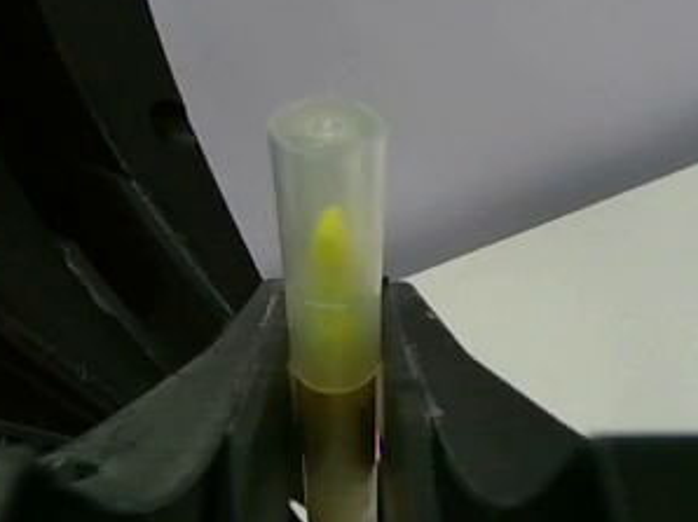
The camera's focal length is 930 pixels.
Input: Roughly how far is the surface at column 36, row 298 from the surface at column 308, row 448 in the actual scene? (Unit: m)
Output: 0.047
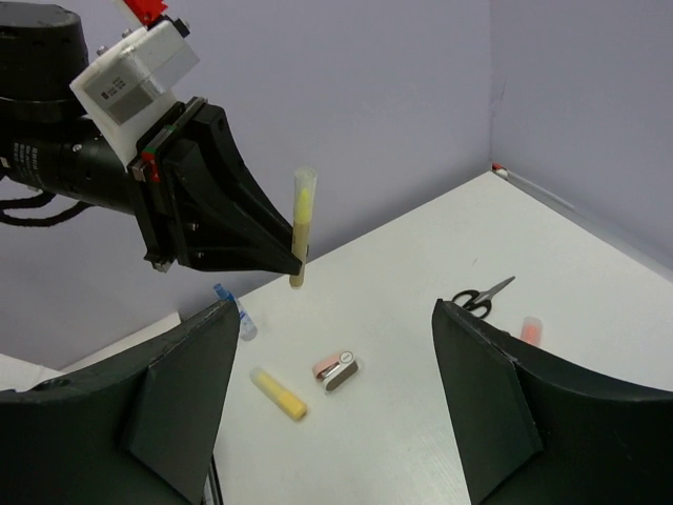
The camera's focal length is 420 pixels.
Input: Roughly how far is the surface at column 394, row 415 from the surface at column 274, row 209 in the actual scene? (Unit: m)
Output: 0.383
